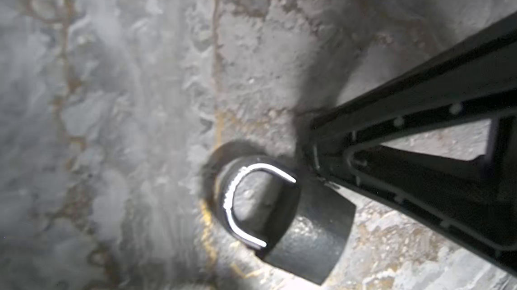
[request] What's the physical length of the grey padlock at column 299, row 243?
Options: 2 cm | 10 cm | 5 cm | 1 cm
[reply] 5 cm
[request] the depth at the grey padlock at column 299, row 243?
Options: 10 cm | 31 cm | 6 cm | 18 cm
[reply] 10 cm
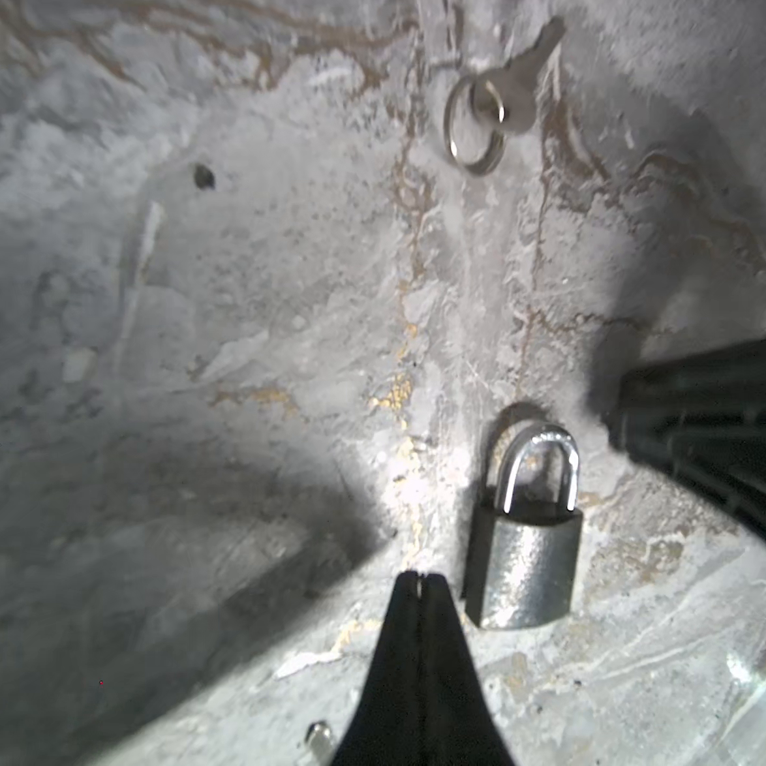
[request] the depth at the grey padlock?
Options: 7 cm | 12 cm
[reply] 12 cm
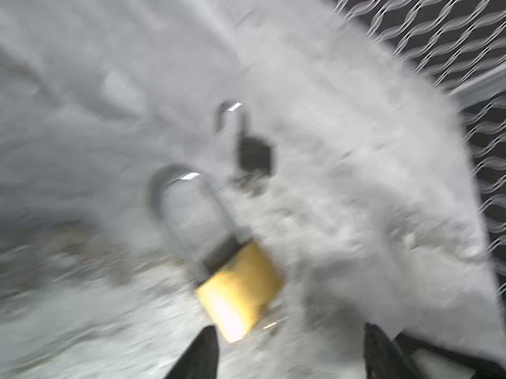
[request] the depth at the padlock at column 240, row 280?
Options: 40 cm | 80 cm | 162 cm | 20 cm
[reply] 20 cm
